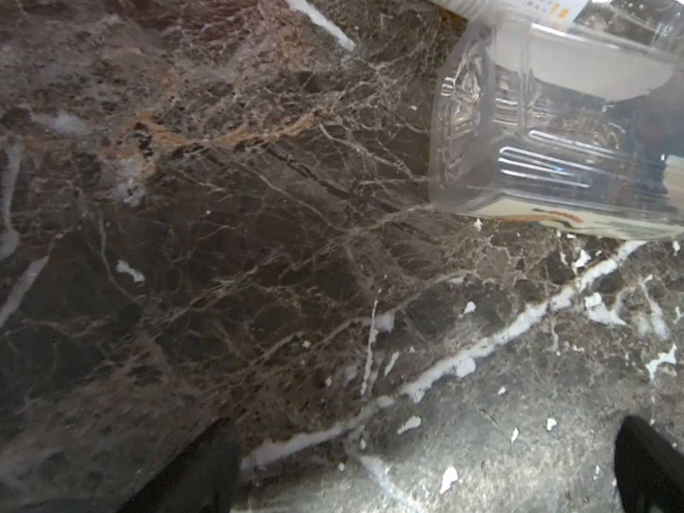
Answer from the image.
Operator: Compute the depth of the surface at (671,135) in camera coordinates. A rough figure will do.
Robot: 112 millimetres.
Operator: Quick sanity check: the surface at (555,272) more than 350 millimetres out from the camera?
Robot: Nope.
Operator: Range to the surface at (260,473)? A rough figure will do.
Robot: 151 millimetres.
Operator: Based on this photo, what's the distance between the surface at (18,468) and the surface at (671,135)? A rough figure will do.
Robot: 215 millimetres.
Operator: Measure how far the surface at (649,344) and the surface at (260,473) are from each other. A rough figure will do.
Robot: 163 millimetres.
